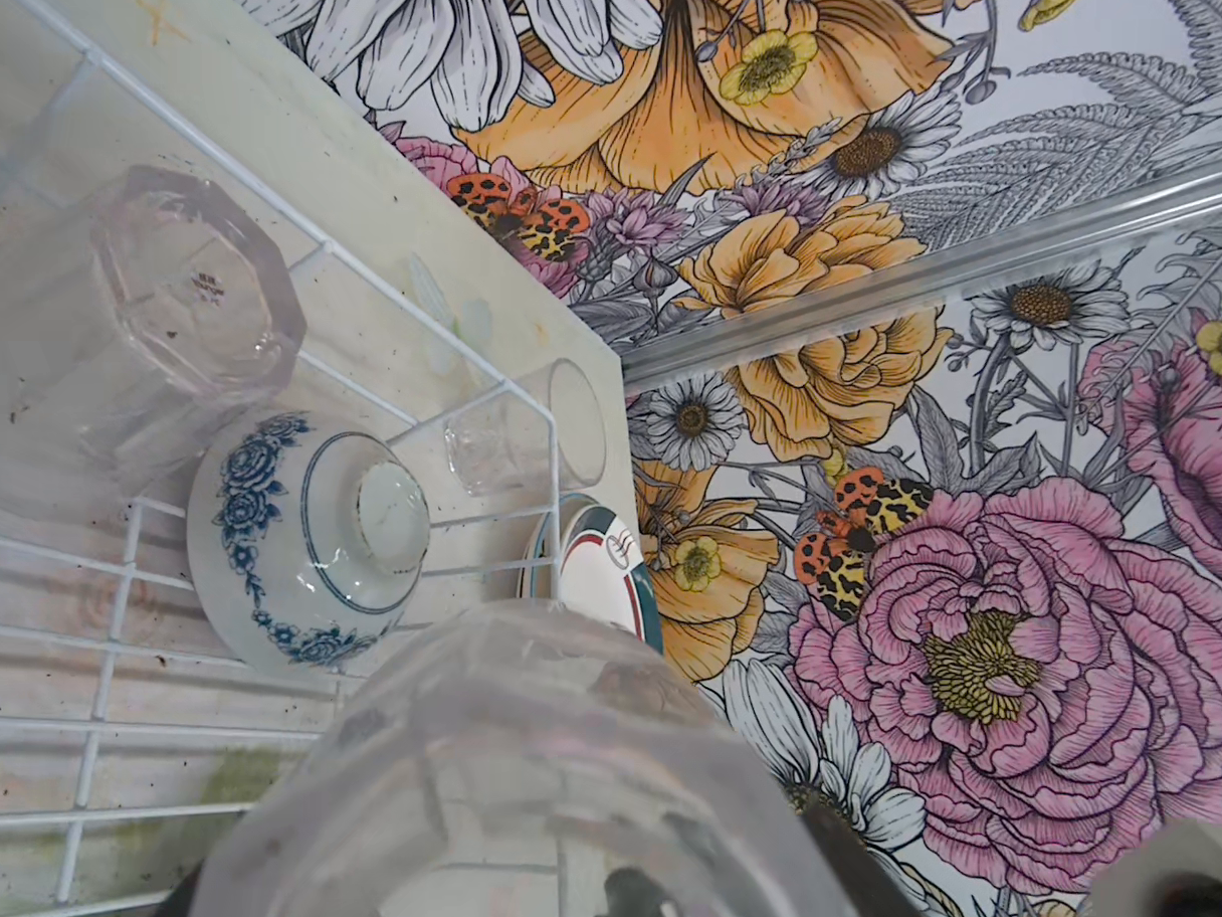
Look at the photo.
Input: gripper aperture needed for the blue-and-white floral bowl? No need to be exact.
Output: approximately 94 mm
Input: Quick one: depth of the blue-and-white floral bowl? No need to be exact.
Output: approximately 263 mm
